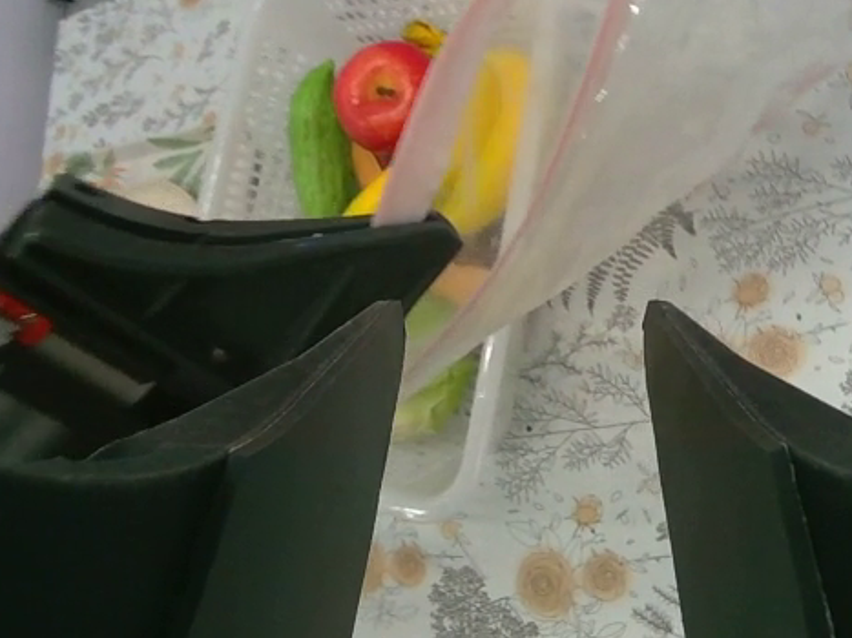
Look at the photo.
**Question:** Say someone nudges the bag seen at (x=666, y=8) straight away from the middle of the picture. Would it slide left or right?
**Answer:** right

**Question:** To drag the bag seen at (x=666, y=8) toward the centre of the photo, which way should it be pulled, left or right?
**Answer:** left

